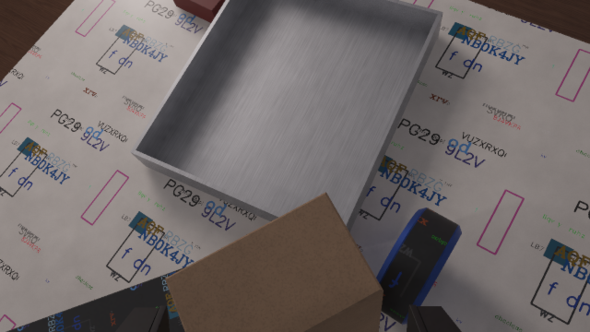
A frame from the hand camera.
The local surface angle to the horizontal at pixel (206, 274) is 0°.
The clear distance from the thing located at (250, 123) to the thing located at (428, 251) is 4 cm.
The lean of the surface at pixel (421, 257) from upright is 87°.
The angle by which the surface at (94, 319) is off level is 0°.
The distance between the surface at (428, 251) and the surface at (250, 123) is 23 cm.
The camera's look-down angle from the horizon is 66°.
